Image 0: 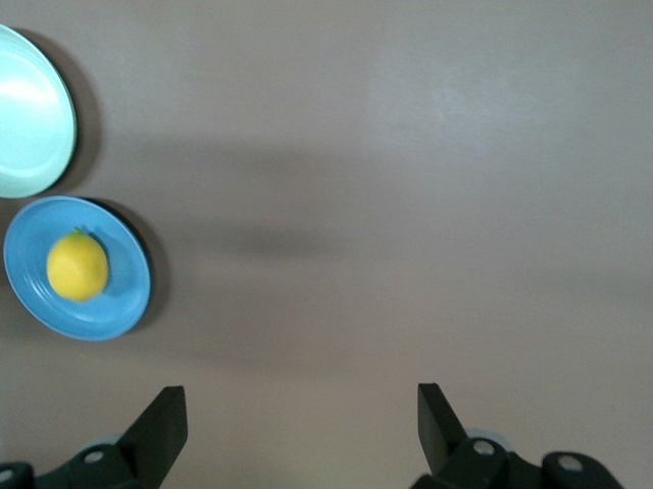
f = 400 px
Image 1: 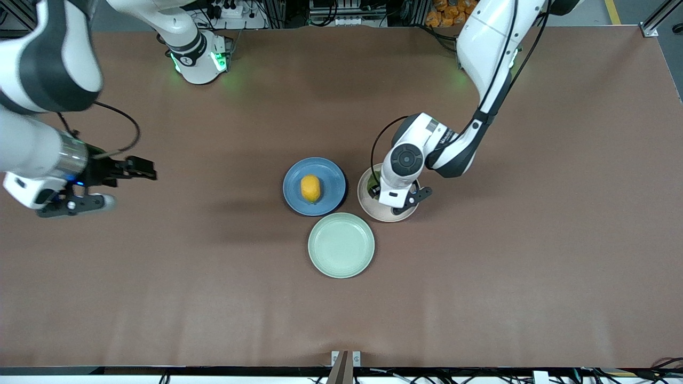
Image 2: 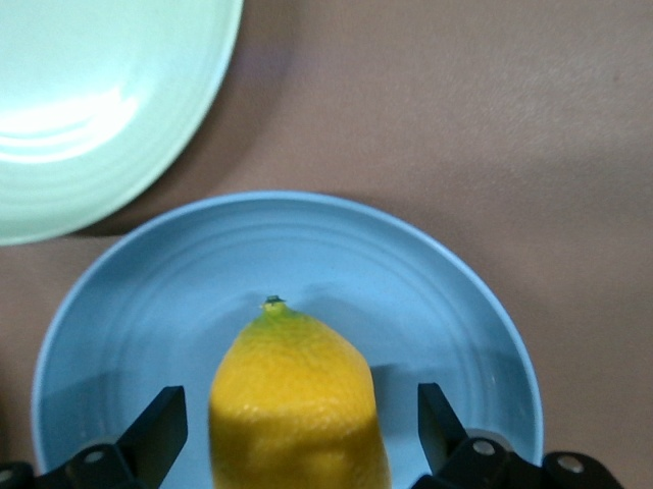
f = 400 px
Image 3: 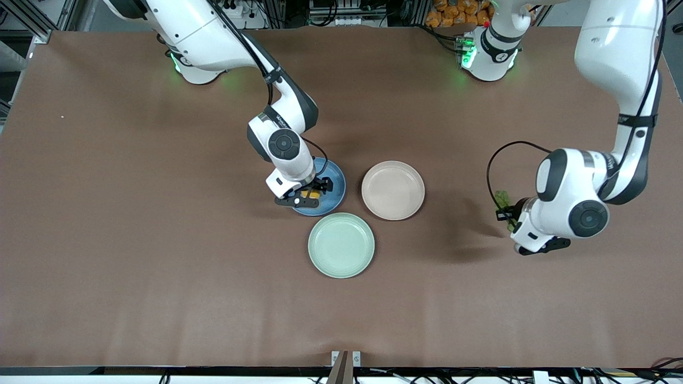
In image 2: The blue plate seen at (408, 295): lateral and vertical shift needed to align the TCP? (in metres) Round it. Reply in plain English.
Shift 0.04 m to the right and 0.04 m up.
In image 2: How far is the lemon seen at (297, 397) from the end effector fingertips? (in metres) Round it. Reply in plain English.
0.05 m in a straight line.
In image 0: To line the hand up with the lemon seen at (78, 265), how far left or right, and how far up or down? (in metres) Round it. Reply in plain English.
0.29 m to the left and 0.00 m up to line up with the lemon seen at (78, 265).
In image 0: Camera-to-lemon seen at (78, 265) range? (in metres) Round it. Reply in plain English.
Maybe 0.47 m.
